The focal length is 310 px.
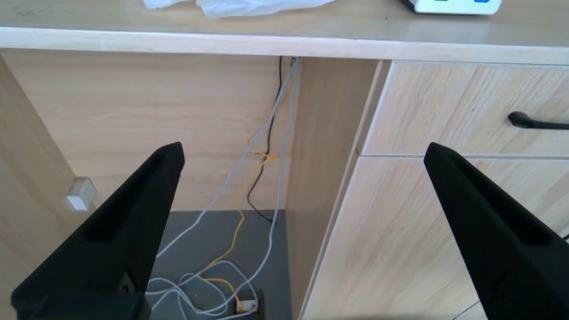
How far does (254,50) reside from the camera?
10.60 inches

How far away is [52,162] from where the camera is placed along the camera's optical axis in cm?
95.5

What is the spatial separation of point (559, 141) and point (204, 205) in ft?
3.628

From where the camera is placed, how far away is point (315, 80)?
63.9cm

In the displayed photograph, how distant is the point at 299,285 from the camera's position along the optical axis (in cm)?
84.6

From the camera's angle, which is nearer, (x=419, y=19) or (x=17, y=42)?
(x=17, y=42)

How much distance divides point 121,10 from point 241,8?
0.124 m

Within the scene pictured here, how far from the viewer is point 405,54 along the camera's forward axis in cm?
28.6

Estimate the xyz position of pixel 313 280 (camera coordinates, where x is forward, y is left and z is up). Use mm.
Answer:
(672, -62, -261)

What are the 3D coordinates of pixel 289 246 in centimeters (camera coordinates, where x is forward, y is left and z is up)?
(111.6, -1.7, -31.3)

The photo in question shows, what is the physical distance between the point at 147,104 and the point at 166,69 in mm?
139

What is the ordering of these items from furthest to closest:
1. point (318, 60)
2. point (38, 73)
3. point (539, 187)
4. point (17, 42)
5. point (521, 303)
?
point (38, 73) > point (318, 60) > point (539, 187) > point (17, 42) > point (521, 303)

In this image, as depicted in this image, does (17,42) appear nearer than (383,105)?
Yes

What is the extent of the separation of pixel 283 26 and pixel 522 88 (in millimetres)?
260

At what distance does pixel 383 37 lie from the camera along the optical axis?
0.283 metres

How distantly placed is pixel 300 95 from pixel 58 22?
59.1cm

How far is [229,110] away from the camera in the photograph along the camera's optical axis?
933 millimetres

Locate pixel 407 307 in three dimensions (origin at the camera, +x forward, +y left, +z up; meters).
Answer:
(0.819, -0.325, -0.390)

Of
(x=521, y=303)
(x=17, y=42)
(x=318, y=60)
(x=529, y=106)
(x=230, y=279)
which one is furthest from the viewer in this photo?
(x=230, y=279)

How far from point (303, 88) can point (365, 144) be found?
1.390 feet

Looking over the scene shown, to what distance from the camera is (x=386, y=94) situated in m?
0.325

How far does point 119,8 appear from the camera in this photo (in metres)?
0.298

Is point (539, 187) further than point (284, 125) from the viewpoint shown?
No
